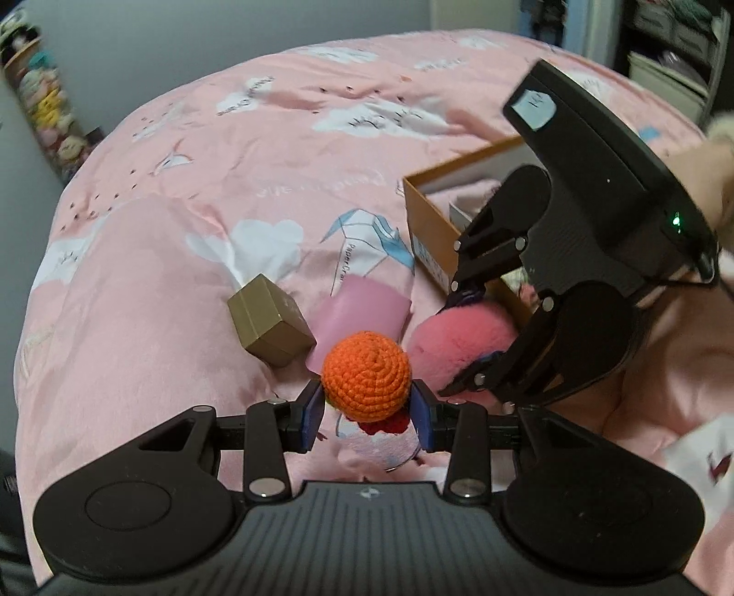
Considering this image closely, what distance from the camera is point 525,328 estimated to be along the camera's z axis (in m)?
0.167

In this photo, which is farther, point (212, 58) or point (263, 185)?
point (212, 58)

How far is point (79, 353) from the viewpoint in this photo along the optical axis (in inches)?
7.33

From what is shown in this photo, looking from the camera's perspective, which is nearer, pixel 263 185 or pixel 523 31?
pixel 263 185

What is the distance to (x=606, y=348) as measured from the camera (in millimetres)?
122

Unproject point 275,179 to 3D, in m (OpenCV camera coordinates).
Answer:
(-0.129, -0.176, 0.435)

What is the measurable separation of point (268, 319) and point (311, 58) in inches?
33.98

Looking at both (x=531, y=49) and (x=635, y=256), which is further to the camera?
(x=531, y=49)

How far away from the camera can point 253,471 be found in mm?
66

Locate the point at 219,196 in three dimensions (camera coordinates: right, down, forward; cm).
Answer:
(-21.3, -15.8, 43.8)

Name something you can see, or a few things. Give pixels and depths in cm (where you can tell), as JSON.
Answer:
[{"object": "bedspread", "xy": [184, 193]}, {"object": "orange crochet ball", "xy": [366, 383], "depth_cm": 14.2}, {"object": "open cardboard box", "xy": [427, 216], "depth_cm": 29.9}]

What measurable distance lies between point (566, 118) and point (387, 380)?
0.123 m

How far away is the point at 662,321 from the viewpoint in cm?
23.5

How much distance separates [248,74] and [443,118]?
0.565m

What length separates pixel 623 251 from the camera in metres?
0.082

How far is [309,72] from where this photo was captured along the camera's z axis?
71.5 centimetres

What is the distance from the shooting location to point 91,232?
422 mm

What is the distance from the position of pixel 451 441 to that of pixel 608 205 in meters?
0.089
